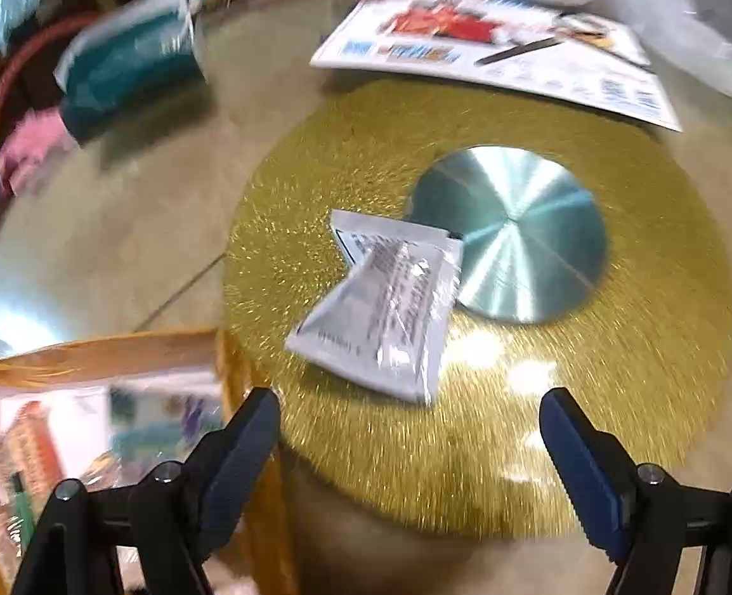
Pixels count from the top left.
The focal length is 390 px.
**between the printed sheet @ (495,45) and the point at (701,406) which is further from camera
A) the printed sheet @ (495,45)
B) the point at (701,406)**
A

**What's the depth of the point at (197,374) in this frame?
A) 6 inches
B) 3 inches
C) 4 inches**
A

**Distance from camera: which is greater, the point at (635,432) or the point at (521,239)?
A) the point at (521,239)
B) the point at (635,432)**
A

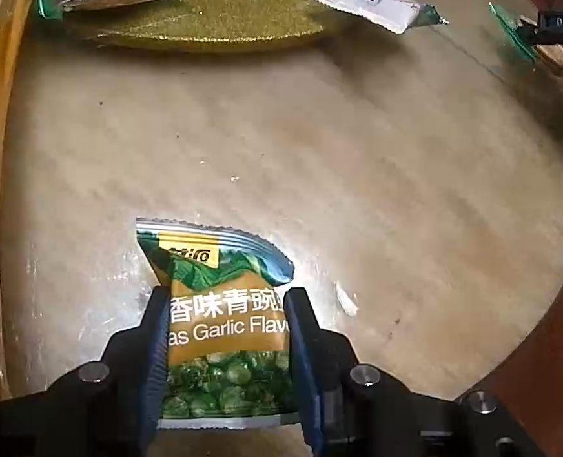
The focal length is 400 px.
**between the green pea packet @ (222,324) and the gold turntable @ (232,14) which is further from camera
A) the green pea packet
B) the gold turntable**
B

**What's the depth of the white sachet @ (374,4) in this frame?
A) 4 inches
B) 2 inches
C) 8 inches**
C

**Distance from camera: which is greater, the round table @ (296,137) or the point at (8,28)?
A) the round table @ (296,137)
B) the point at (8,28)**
A

